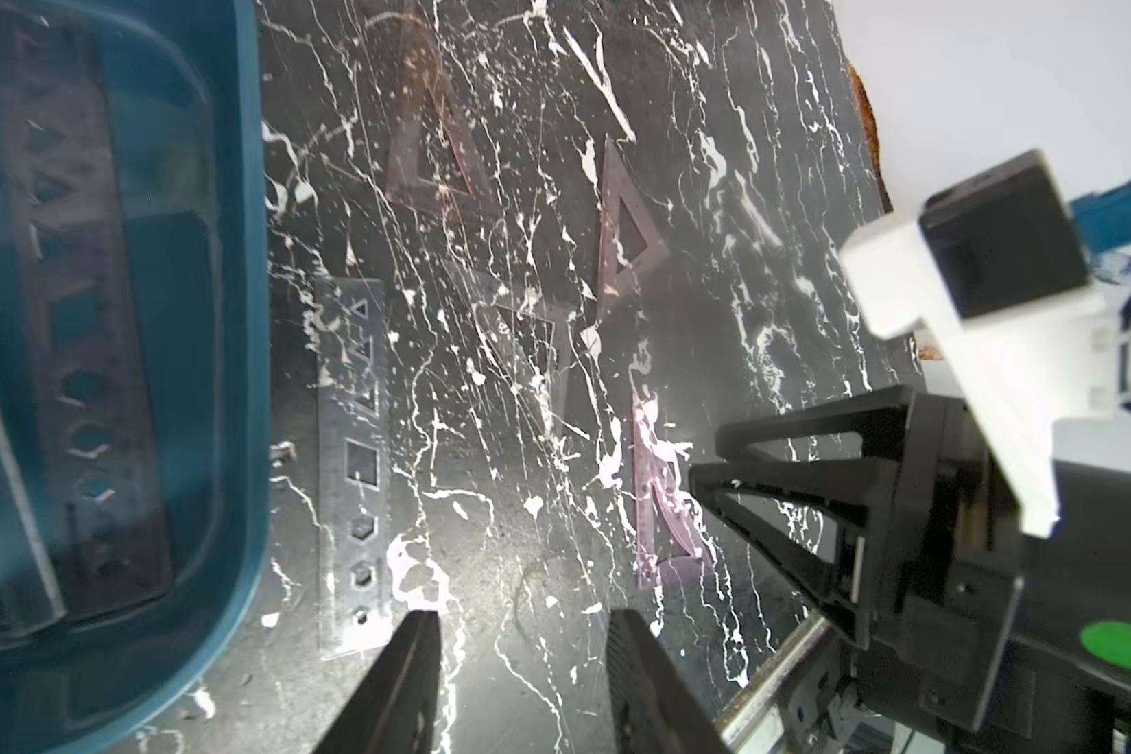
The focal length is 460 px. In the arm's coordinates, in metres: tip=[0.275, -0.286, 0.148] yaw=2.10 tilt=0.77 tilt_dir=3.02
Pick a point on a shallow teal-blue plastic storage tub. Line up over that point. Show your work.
Shallow teal-blue plastic storage tub: at (78, 256)
Spot straight below the gripper: (374, 523)
Offset right in the picture ≈ -0.111 m
Offset up in the picture ≈ 0.100 m
Picture right, in the arm's axes = (cos(yaw), sin(yaw)) = (cos(2.10), sin(2.10)) = (-0.505, 0.863)
Picture up, in the arm's axes = (-sin(yaw), cos(yaw)) = (-0.863, -0.505)
Move = offset right * picture right + offset up * picture up = -0.111 * (-0.505, 0.863) + 0.100 * (-0.863, -0.505) = (-0.030, -0.146) m
Goal = tip + move = (0.275, -0.286) + (-0.030, -0.146) = (0.245, -0.432) m
Length of the move = sqrt((-0.030)^2 + (-0.146)^2) = 0.149 m
Already lined up (within 0.02 m)? 0.149 >= 0.02, so no
